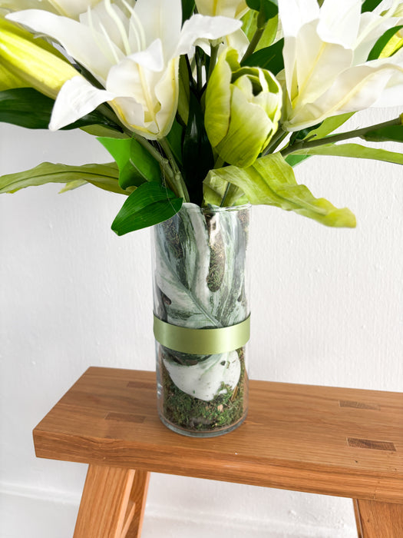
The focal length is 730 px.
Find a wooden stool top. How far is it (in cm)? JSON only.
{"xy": [246, 453], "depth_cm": 81.3}
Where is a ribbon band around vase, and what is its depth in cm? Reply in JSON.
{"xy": [202, 337], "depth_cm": 79.4}
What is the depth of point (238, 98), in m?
0.627
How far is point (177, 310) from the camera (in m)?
0.801
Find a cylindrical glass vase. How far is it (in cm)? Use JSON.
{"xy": [201, 319], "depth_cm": 79.5}
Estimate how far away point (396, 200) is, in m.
0.995
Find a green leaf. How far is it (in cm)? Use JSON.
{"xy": [278, 190], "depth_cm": 66.1}
